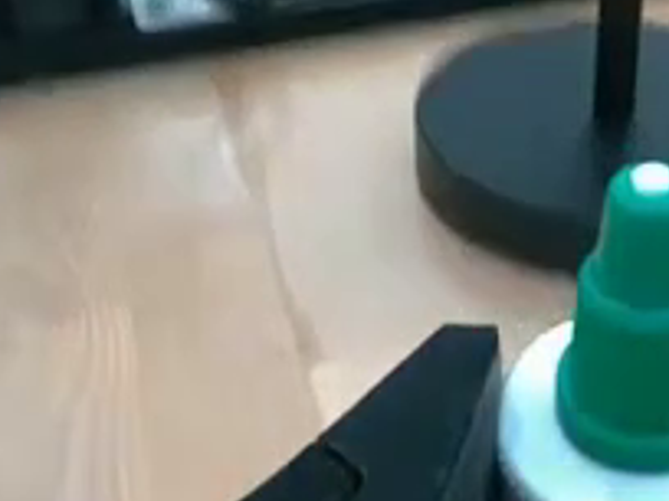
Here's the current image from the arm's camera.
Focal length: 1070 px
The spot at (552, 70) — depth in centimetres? Estimated at 40.7 cm.
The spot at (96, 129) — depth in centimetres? Estimated at 45.2 cm.
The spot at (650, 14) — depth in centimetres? Estimated at 49.8 cm.
